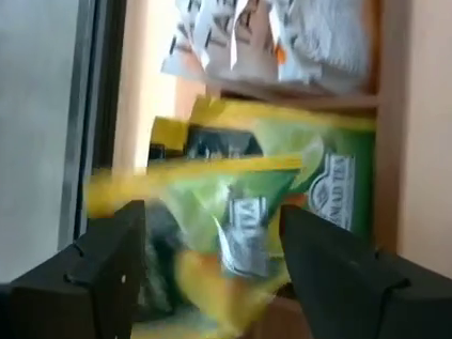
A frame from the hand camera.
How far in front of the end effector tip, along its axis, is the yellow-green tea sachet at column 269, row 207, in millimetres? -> Close to 19 mm.
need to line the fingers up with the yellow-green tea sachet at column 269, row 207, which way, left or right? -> Right.
